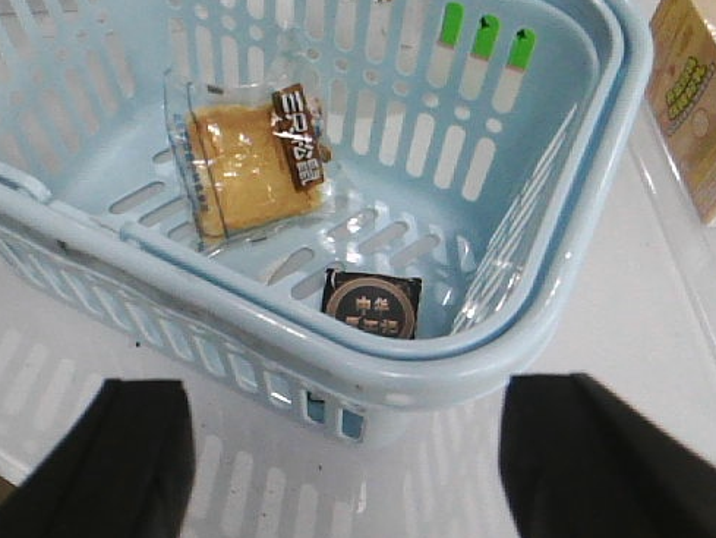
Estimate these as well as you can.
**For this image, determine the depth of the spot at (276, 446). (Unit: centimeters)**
39 cm

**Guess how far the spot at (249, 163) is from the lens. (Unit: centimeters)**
41 cm

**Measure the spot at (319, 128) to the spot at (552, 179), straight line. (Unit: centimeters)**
17 cm

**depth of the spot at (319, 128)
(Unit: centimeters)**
41 cm

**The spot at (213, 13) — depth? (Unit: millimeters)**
427 mm

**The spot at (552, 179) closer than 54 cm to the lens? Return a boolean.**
True

